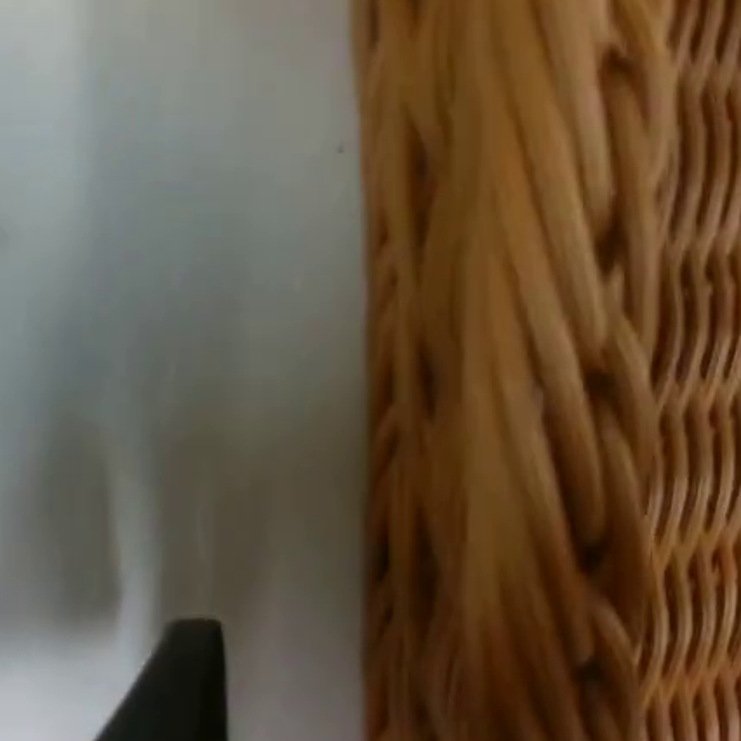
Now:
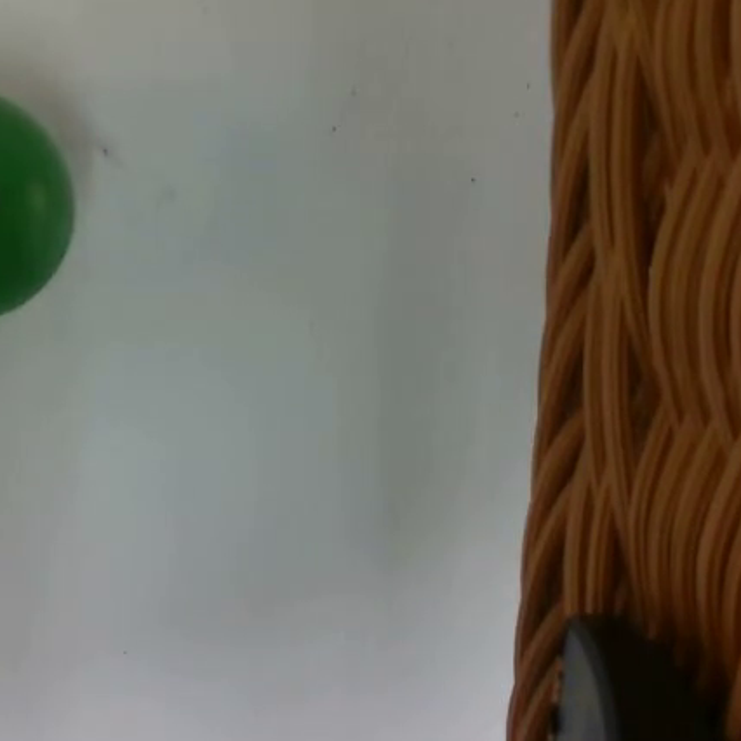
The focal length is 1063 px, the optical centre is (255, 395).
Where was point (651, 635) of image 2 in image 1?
on the gripper
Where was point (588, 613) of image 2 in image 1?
on the gripper
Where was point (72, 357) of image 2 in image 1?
out of view
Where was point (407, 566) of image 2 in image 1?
out of view
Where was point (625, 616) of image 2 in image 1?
on the gripper
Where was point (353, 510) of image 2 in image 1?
out of view
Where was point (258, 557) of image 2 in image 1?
out of view
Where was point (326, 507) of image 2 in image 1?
out of view
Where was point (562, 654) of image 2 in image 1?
on the gripper
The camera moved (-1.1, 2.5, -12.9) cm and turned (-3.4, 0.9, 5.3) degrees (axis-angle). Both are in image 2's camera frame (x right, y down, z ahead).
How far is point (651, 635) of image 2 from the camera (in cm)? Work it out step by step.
Match in image 1: it moves with the camera, so can't triangulate
Depth by eye: about 10.7 cm
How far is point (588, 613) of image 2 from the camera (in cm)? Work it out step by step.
Match in image 1: it moves with the camera, so can't triangulate
Depth by eye: about 11.8 cm
